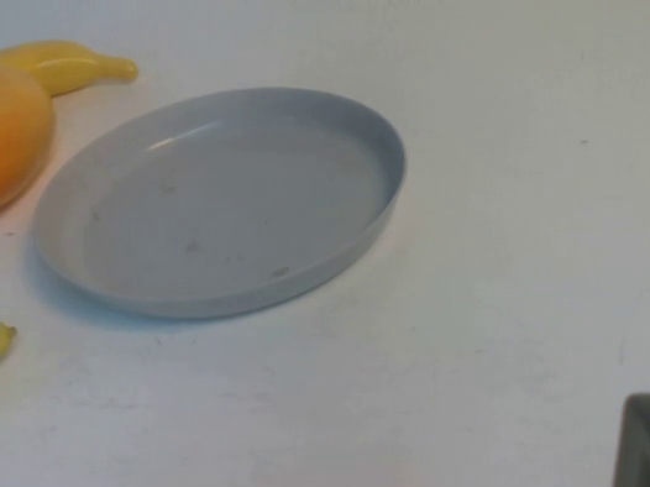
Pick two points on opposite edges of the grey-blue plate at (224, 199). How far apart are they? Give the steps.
Physical size ≈ 18.4 cm
Opposite edges: (34, 252), (405, 159)
Apparent size = √((405 - 34)² + (252 - 159)²) = 382 px
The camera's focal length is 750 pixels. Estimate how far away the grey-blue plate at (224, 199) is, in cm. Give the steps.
Depth = focal length × physical size / apparent size = 750 × 18.4 / 382 = 36.1 cm
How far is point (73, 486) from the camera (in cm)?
27.4
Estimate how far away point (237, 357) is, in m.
0.313
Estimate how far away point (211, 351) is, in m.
0.318
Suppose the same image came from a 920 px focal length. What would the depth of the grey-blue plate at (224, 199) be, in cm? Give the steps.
Depth = focal length × physical size / apparent size = 920 × 18.4 / 382 = 44.3 cm
